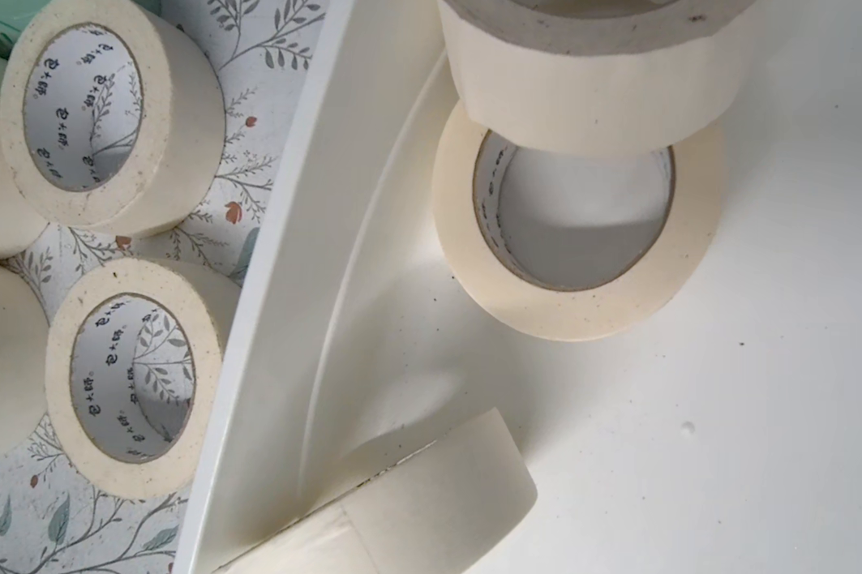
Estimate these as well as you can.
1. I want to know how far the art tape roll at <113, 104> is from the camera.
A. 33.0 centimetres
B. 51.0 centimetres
A
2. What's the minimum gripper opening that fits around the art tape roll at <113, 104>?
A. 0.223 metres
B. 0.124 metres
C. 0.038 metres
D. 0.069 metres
B
